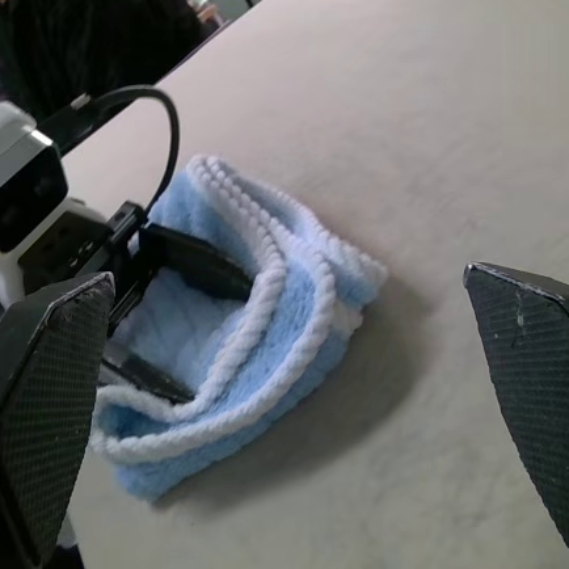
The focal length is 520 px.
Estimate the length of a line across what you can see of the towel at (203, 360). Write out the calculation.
Actual span ≈ 14.2 cm
Edges: (128, 490), (296, 200)
Span in pixels = sqrt((296 - 128)^2 + (490 - 200)^2) = 335 px
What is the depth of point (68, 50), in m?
0.894
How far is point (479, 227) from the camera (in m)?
0.202
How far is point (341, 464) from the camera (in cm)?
16.0
